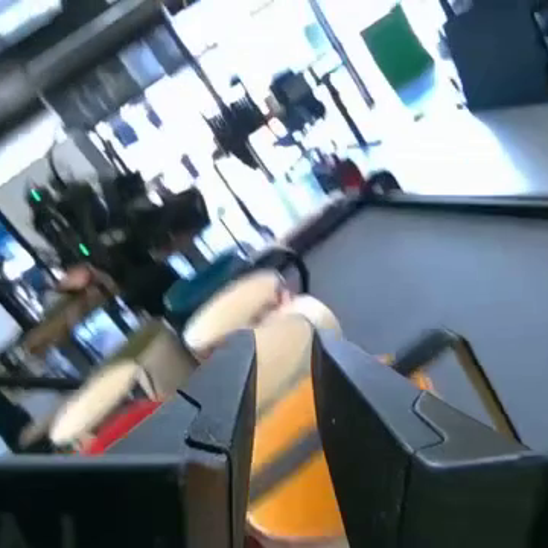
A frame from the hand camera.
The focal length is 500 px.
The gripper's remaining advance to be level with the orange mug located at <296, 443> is 85 millimeters.
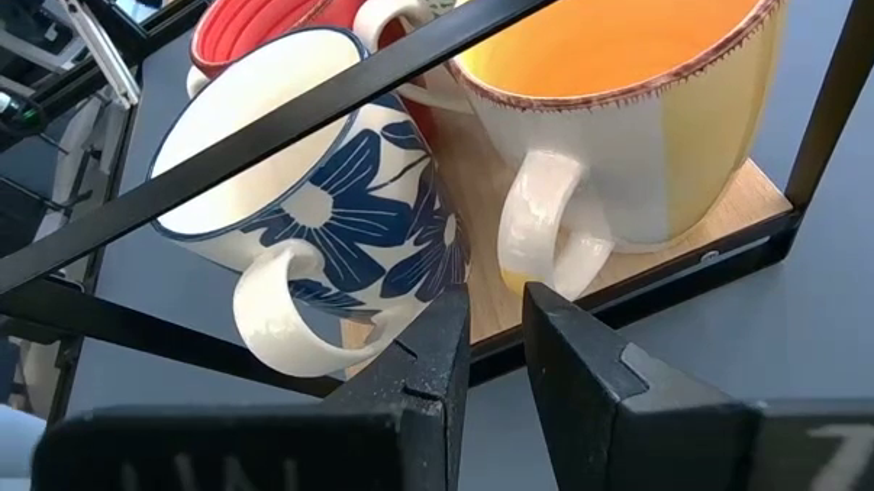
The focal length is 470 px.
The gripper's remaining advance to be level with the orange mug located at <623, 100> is 36 millimeters.
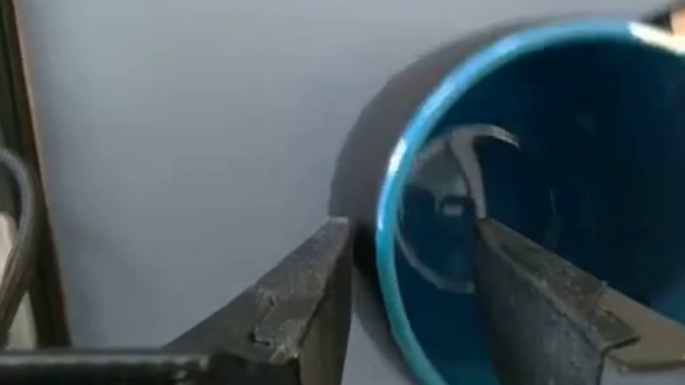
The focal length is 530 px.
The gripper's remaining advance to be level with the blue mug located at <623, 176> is 42 millimeters.
